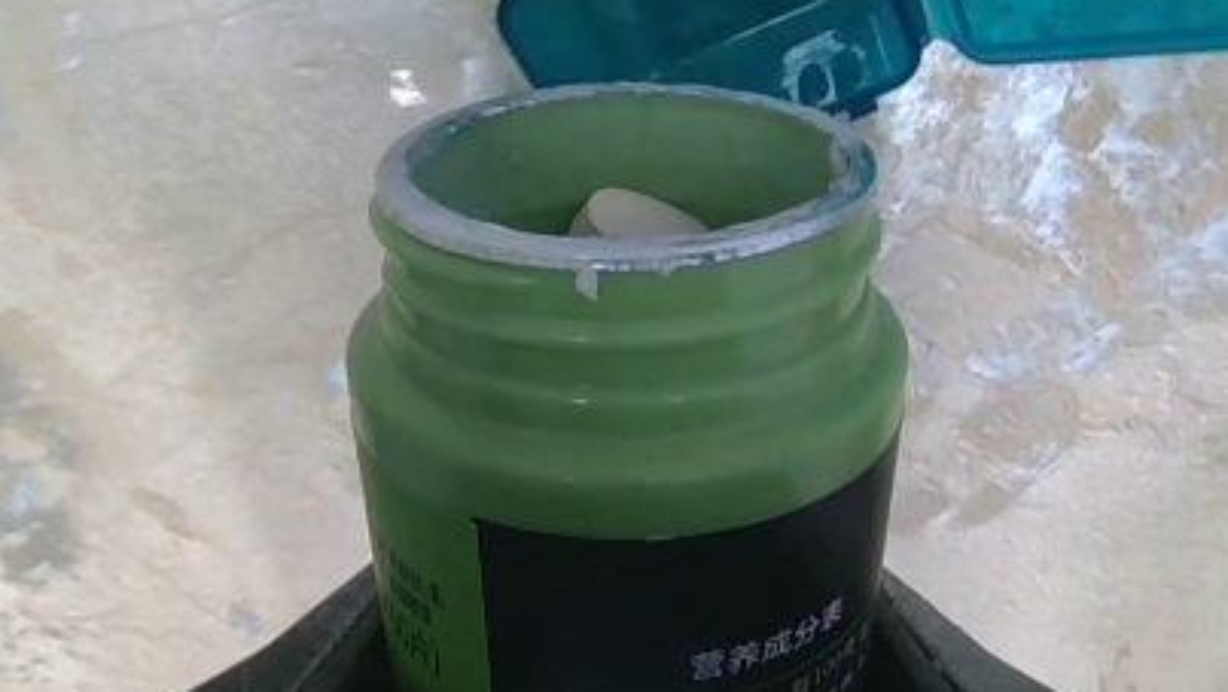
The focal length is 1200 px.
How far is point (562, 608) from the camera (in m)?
0.095
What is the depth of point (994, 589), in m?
0.215
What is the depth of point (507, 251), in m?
0.084
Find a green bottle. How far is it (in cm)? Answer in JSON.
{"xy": [626, 440], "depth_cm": 8.9}
